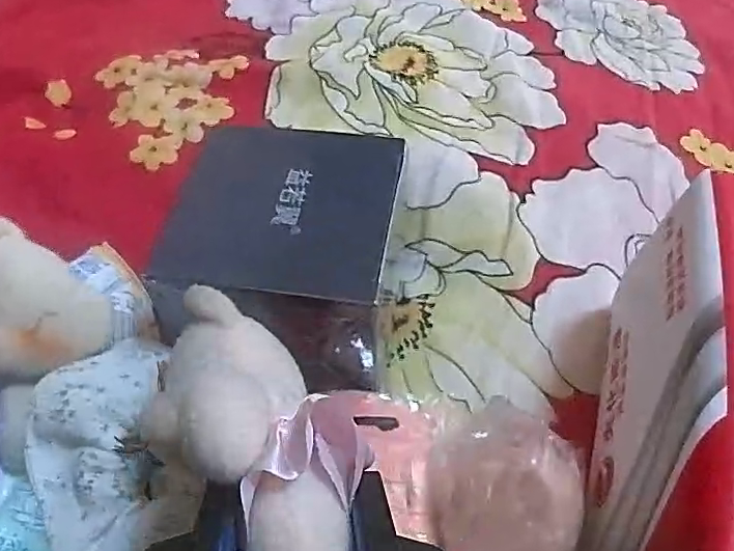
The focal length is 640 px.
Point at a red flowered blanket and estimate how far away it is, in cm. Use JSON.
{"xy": [569, 42], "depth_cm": 32.4}
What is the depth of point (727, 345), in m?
0.13
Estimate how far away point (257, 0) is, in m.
0.38
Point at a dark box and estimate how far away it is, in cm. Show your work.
Position in the image: (281, 219)
Edge pixels: (157, 242), (383, 267)
Size in the image = √((383 − 157)² + (267 − 242)²) = 227 px
True size ≈ 7.2 cm
Depth = focal length × true size / size in the image = 640 × 7.2 / 227 = 20.3 cm
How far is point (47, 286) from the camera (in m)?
0.20
